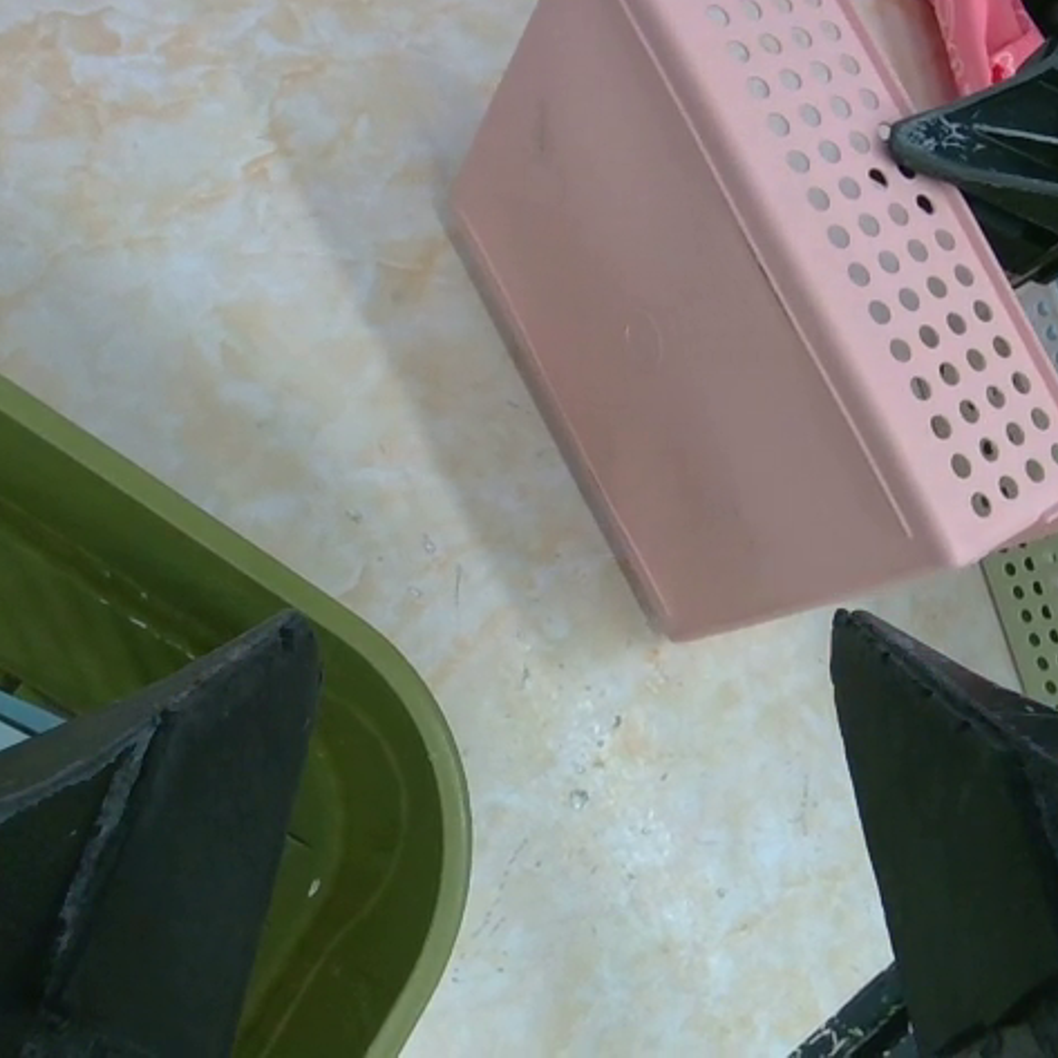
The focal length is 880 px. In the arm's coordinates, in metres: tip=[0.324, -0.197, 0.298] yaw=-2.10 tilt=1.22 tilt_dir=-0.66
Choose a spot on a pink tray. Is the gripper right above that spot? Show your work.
Pink tray: at (806, 403)
Spot straight below the gripper: (456, 709)
Error right in the picture: about 0.118 m
Error up in the picture: about 0.109 m
Picture right, in the arm's axes = (cos(yaw), sin(yaw)) = (cos(-2.10), sin(-2.10)) = (-0.505, -0.863)
Picture up, in the arm's axes = (-sin(yaw), cos(yaw)) = (0.863, -0.505)
Move = error right * picture right + error up * picture up = 0.118 * (-0.505, -0.863) + 0.109 * (0.863, -0.505) = (0.034, -0.157) m
Goal = tip + move = (0.324, -0.197) + (0.034, -0.157) = (0.358, -0.354) m
Length of the move = sqrt(0.034^2 + (-0.157)^2) = 0.161 m
Lined up (within 0.02 m)? 0.161 >= 0.02, so no
